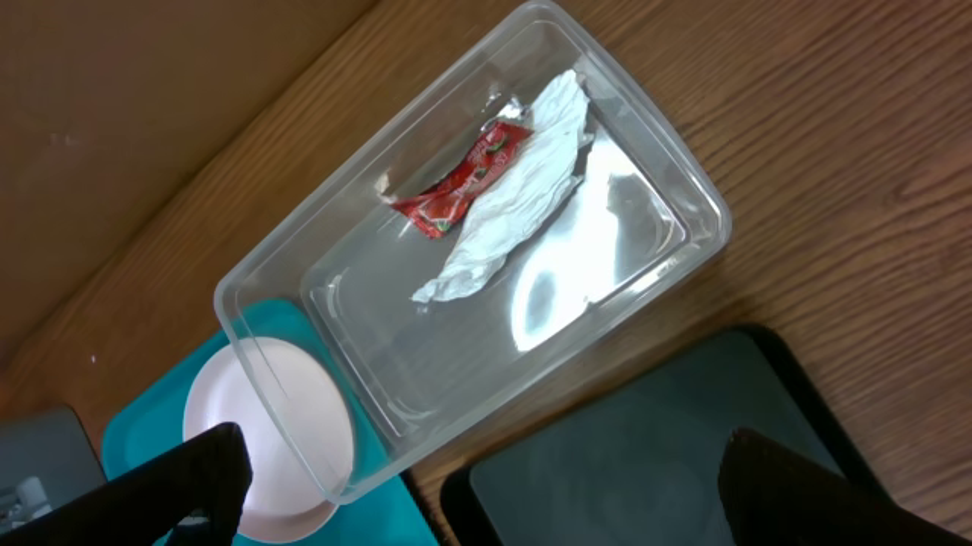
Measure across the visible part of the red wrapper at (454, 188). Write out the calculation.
Physical size ≈ 11.4 cm
Edge pixels: (414, 222), (527, 130)
Size in the image = √((527 - 414)² + (222 - 130)²) = 146 px
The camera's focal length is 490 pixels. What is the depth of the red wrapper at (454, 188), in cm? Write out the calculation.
Depth = focal length · physical size / size in the image = 490 · 11.4 / 146 = 38.3 cm
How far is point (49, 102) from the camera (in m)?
0.358
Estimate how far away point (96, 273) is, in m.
0.549
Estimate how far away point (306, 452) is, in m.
0.392
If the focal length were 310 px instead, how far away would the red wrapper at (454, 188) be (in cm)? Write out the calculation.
Depth = focal length · physical size / size in the image = 310 · 11.4 / 146 = 24.2 cm
